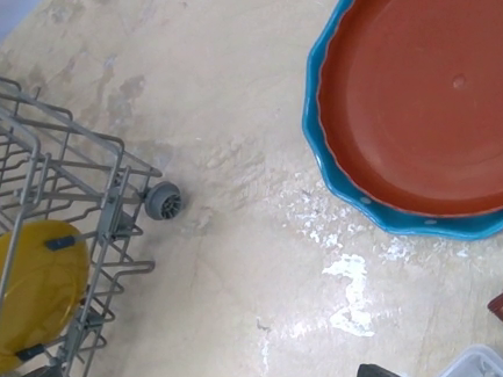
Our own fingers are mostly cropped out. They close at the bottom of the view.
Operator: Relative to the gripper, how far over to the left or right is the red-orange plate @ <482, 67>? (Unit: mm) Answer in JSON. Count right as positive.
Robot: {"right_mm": 167}
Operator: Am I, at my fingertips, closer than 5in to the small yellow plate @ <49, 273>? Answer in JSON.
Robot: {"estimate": false}
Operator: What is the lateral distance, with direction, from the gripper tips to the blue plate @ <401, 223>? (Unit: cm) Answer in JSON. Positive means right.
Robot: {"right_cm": 12.3}
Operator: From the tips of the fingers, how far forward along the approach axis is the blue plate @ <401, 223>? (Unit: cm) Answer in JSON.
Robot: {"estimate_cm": 16.0}
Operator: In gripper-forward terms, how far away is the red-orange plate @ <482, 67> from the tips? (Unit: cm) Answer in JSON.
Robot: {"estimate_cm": 21.0}
